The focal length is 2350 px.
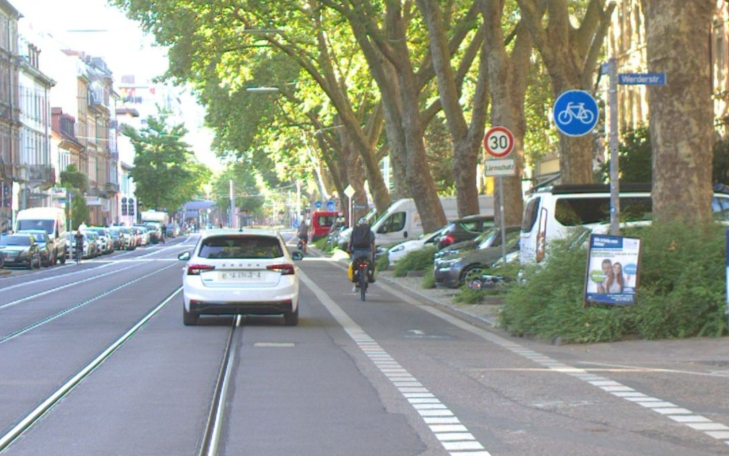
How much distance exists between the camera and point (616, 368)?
24947 mm

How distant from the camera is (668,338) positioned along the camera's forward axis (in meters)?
30.0

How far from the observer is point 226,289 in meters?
33.7

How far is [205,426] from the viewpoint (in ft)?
57.5

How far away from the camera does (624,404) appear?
19.4 metres

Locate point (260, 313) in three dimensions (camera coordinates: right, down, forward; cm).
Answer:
(-151, 122, 3396)

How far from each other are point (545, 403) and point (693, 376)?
4297 mm

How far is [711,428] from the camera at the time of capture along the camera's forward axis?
17.1m

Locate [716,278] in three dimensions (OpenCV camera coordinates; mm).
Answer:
(4520, 644, 30557)

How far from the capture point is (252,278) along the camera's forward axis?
3349 cm

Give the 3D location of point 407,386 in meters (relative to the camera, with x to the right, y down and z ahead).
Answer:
(0.40, 1.46, 21.82)

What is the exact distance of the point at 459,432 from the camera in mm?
16930

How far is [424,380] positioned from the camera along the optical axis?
899 inches
